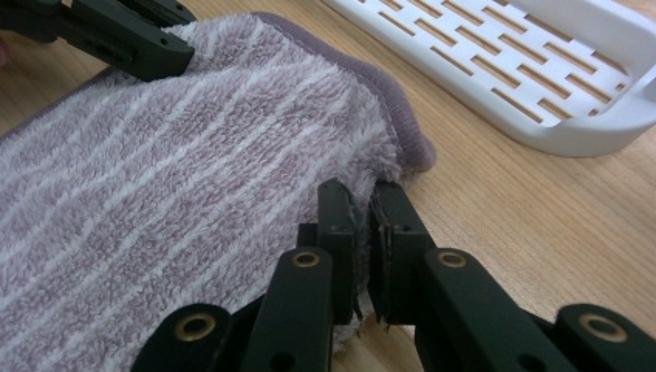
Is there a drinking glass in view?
No, there is no drinking glass in view.
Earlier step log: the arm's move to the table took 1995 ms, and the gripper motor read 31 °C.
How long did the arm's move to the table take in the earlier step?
1995 ms
Please tell me the depth of the towel seen at (155, 186) as seen from the camera. Use cm.
9.4 cm
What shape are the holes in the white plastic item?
They are long, narrow slots with a roughly rectangular shape.
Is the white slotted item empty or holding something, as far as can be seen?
The part of it in view is empty.
How far into the scene is pixel (158, 239), counting from the camera in cm?
8.8 cm
